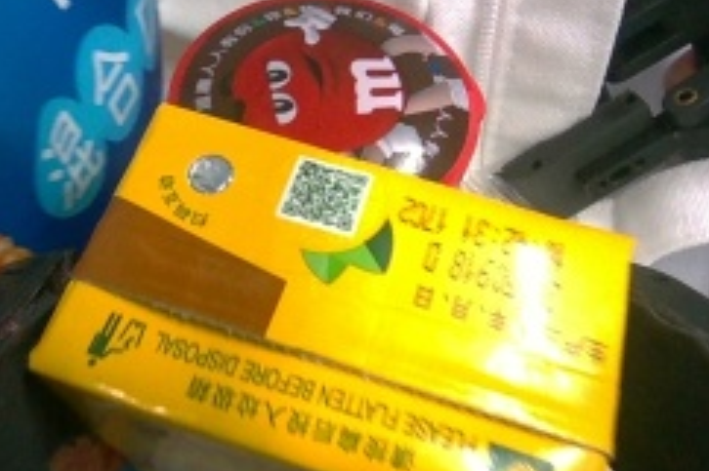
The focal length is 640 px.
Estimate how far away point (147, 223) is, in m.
0.070
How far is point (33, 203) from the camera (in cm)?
8.4
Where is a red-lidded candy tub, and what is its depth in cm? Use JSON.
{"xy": [323, 74], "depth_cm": 12.7}
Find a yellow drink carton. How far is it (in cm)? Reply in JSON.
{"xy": [332, 358], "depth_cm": 6.3}
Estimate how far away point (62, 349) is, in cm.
6.5
